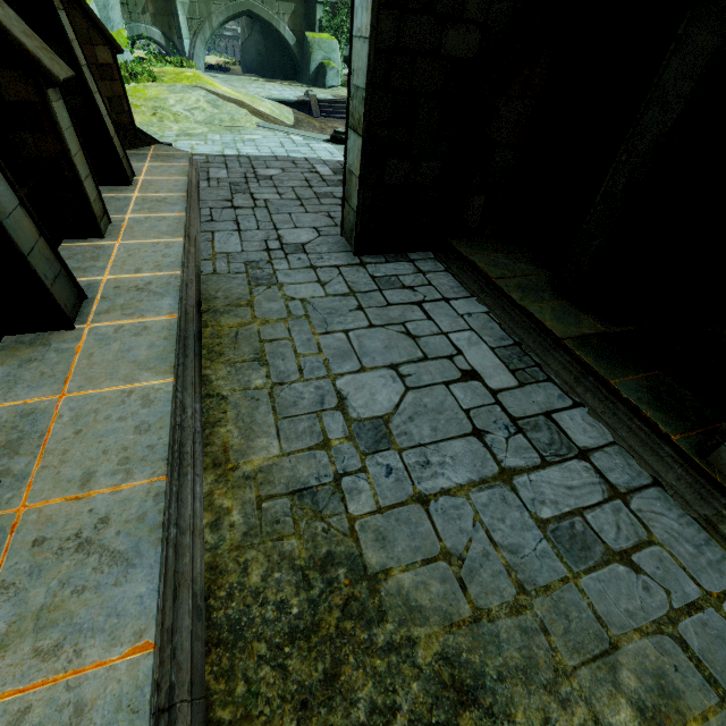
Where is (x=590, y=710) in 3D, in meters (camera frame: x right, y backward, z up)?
(1.42, -2.26, -2.16)

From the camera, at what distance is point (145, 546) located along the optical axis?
8.10 feet

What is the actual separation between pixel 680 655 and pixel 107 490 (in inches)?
168

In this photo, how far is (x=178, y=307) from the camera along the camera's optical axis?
4559mm

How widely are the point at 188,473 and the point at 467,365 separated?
3.35 metres

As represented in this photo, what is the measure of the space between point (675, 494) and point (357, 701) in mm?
3365

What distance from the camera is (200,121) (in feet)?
46.2

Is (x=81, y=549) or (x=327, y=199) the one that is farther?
(x=327, y=199)

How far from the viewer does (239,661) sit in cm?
229

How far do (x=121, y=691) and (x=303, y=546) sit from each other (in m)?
1.26

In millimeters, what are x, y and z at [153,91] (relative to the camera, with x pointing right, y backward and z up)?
(-8500, -14742, 11034)

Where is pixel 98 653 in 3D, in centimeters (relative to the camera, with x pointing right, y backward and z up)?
(-149, -204, -163)

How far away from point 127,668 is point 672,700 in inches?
131

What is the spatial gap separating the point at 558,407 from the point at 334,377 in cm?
263

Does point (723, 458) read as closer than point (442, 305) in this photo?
Yes

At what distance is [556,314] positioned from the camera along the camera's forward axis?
5.13 metres

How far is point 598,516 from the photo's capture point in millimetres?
3236

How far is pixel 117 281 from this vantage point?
4840mm

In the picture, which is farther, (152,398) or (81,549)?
(152,398)

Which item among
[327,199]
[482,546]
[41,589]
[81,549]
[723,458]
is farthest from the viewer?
[327,199]

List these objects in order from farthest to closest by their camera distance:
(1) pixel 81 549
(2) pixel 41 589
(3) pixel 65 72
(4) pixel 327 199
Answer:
(4) pixel 327 199 > (3) pixel 65 72 > (1) pixel 81 549 > (2) pixel 41 589

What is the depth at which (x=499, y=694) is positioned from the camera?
2.28 metres

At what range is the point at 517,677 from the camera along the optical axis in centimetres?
235
